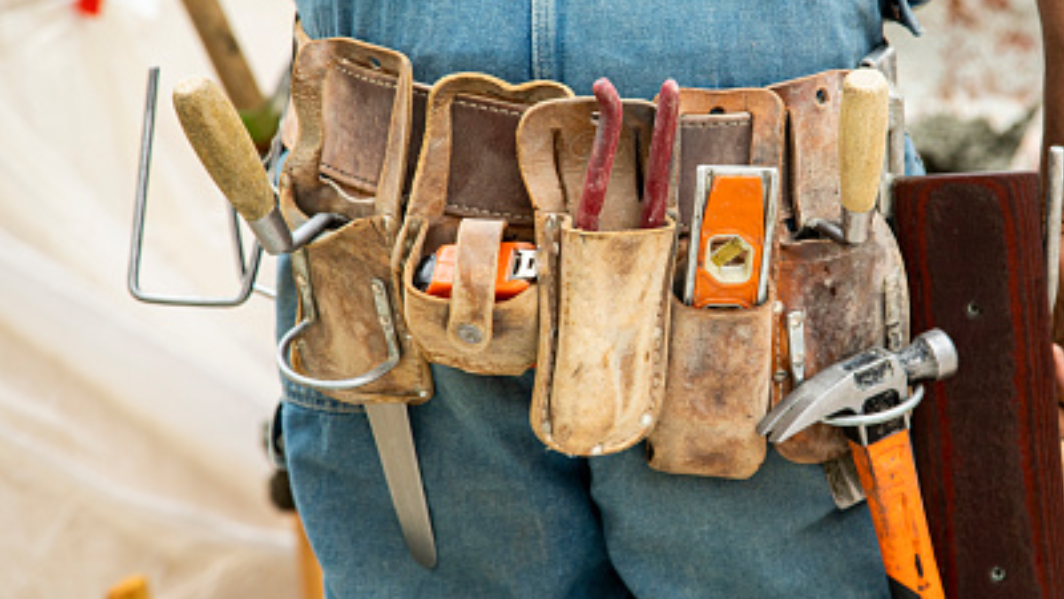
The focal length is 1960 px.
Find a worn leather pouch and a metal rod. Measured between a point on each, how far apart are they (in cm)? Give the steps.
Worn leather pouch: pixel (719, 334), depth ≈ 114.9 cm
Metal rod: pixel (1054, 219), depth ≈ 119.1 cm
Gap across the image ≈ 21.6 cm
Depth gap = 119.1 - 114.9 = 4.2 cm
Total distance = √(gap across the image² + depth gap²) = √(21.6² + 4.2²) = 22.0 cm
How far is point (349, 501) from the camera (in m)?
1.27
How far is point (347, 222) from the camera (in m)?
1.20
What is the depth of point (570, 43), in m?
1.15
